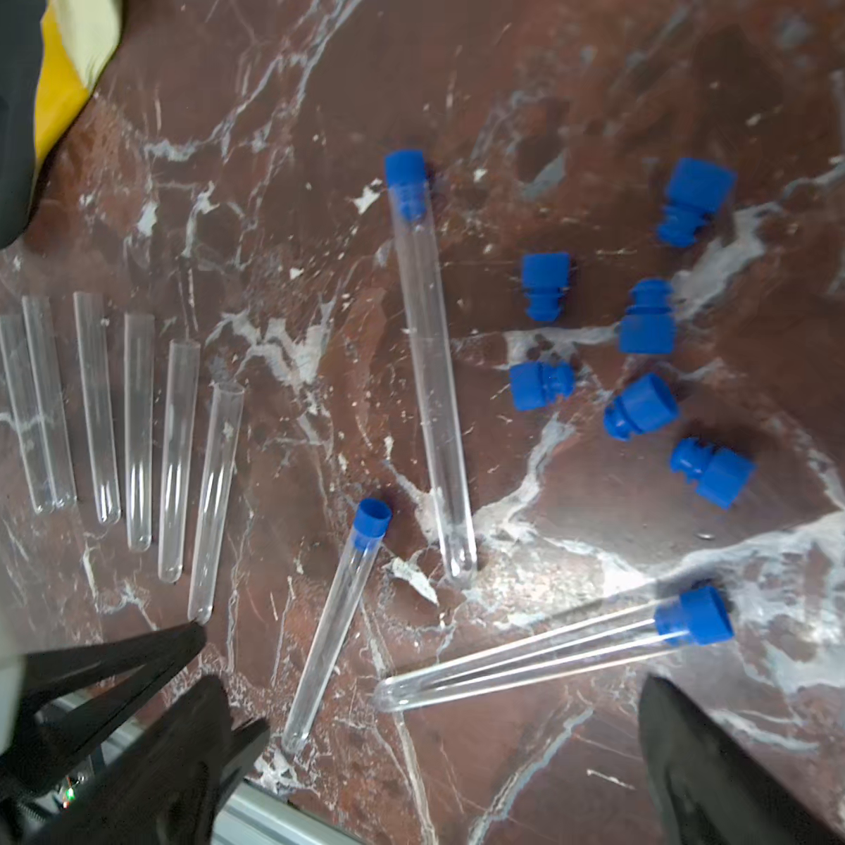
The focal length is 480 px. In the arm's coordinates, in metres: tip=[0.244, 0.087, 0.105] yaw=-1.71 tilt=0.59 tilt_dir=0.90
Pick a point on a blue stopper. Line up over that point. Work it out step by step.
Blue stopper: pixel (644, 409)
Where the gripper would land: (564, 525)
Offset right in the picture ≈ 0.026 m
Offset up in the picture ≈ 0.045 m
Picture right, in the arm's axes = (cos(yaw), sin(yaw)) = (cos(-1.71), sin(-1.71)) = (-0.139, -0.990)
Picture up, in the arm's axes = (-sin(yaw), cos(yaw)) = (0.990, -0.139)
Move = offset right × picture right + offset up × picture up = 0.026 × (-0.139, -0.990) + 0.045 × (0.990, -0.139) = (0.041, -0.032) m
New position = tip + move = (0.244, 0.087) + (0.041, -0.032) = (0.285, 0.055) m
Length of the move = √(0.041² + (-0.032)²) = 0.052 m
Lined up already (within 0.02 m)? 0.052 ≥ 0.02, so no
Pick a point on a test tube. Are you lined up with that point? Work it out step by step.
Test tube: pixel (405, 165)
Where the gripper would land: (564, 525)
Offset right in the picture ≈ -0.062 m
Offset up in the picture ≈ 0.124 m
Picture right, in the arm's axes = (cos(yaw), sin(yaw)) = (cos(-1.71), sin(-1.71)) = (-0.139, -0.990)
Picture up, in the arm's axes = (-sin(yaw), cos(yaw)) = (0.990, -0.139)
Move = offset right × picture right + offset up × picture up = -0.062 × (-0.139, -0.990) + 0.124 × (0.990, -0.139) = (0.131, 0.044) m
New position = tip + move = (0.244, 0.087) + (0.131, 0.044) = (0.375, 0.131) m
Length of the move = √(0.131² + 0.044²) = 0.138 m
Lined up (within 0.02 m)? 0.138 ≥ 0.02, so no
